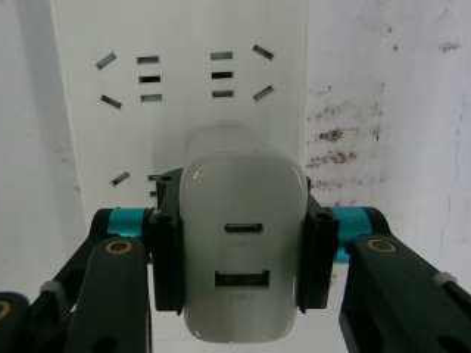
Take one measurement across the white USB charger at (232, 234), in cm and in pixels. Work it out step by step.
Physical size ≈ 2.9 cm
Opposite edges: (183, 234), (300, 234)
Size in pixels = 300 - 183 = 117 px
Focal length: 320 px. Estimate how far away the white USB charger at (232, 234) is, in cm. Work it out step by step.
Depth = focal length * physical size / size in pixels = 320 * 2.9 / 117 = 7.9 cm
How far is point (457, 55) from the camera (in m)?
0.138
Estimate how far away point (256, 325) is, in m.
0.085
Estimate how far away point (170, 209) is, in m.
0.082
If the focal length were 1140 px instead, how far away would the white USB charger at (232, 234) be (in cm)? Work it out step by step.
Depth = focal length * physical size / size in pixels = 1140 * 2.9 / 117 = 28.3 cm
